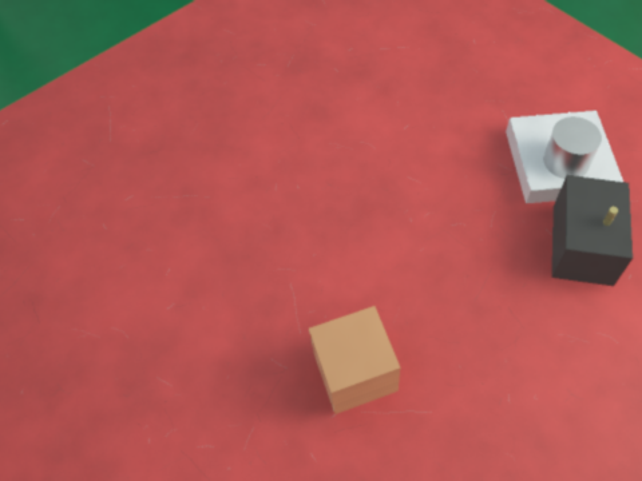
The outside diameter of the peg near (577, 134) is 1.4 inches.
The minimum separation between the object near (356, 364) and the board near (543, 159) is 6.4 inches.
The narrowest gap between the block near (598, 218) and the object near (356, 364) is 5.4 inches.
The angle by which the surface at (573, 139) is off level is 0°.
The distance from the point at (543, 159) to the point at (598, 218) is 3.1 inches.
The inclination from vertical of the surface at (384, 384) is 0°.
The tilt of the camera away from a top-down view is 32°.
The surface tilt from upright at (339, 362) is 90°.
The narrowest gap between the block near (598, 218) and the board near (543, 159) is 0.2 inches.
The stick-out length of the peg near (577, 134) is 1.2 inches.
